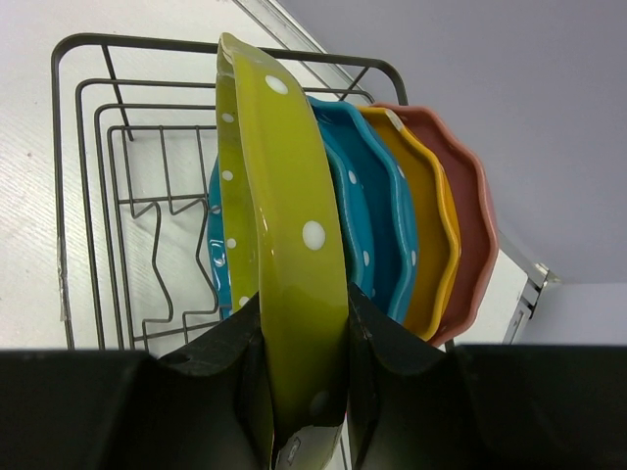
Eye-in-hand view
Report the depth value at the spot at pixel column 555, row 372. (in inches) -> 1.2 inches
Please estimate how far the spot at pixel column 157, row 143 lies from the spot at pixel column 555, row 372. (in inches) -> 14.2 inches
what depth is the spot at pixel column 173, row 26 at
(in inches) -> 14.3 inches
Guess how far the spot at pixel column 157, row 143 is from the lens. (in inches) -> 13.5 inches
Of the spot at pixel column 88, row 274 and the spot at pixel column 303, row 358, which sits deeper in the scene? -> the spot at pixel column 88, row 274
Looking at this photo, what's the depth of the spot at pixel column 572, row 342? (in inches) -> 18.4 inches
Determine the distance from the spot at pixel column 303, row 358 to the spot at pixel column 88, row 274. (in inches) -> 10.9 inches
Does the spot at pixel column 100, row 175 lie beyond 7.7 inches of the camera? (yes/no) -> yes
